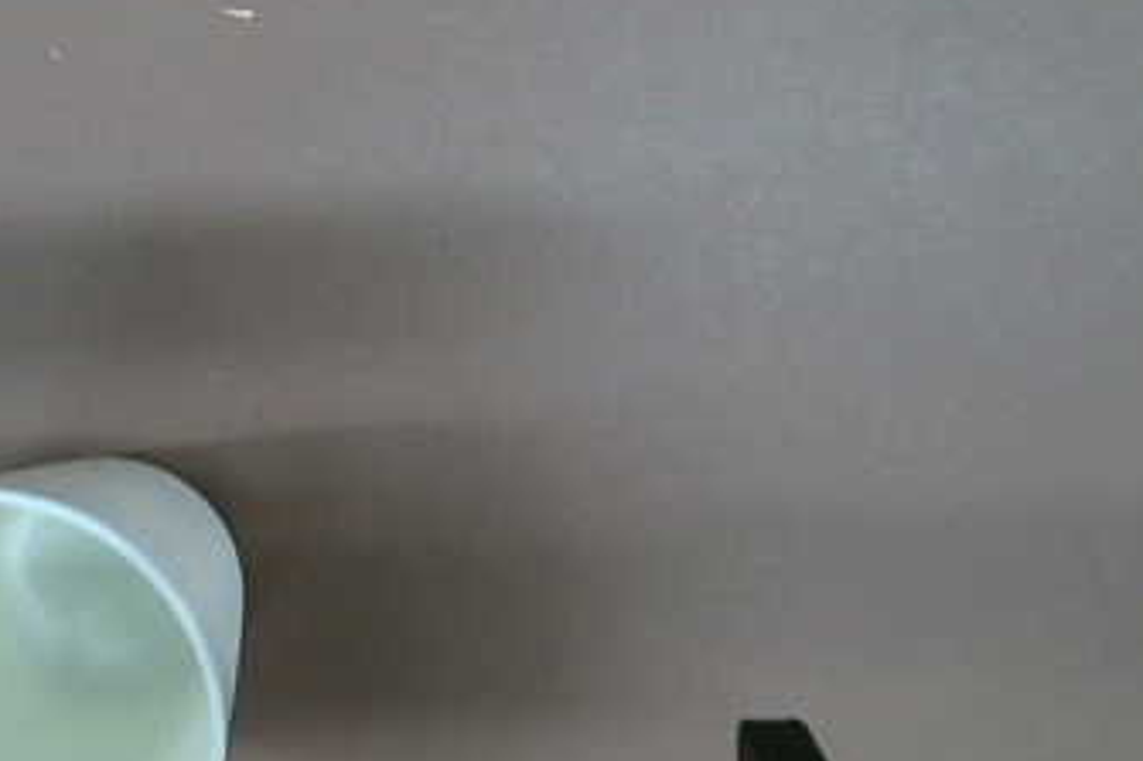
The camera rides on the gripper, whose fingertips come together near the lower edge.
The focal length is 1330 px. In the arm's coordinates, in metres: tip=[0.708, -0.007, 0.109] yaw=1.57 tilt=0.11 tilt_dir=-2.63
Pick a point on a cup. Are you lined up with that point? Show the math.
Cup: pixel (52, 612)
Where the gripper would land: (408, 539)
Offset right in the image ≈ -0.075 m
Offset up in the image ≈ -0.015 m
Image right, in the arm's axes = (cos(yaw), sin(yaw)) = (cos(1.57), sin(1.57)) = (0.001, 1.000)
Image up, in the arm's axes = (-sin(yaw), cos(yaw)) = (-1.000, 0.001)
Move = offset right × image right + offset up × image up = -0.075 × (0.001, 1.000) + (-0.015) × (-1.000, 0.001) = (0.015, -0.075) m
New position = tip + move = (0.708, -0.007) + (0.015, -0.075) = (0.723, -0.082) m
Length of the move = √(0.015² + (-0.075)²) = 0.076 m
Lined up (within 0.02 m)? 0.076 ≥ 0.02, so no
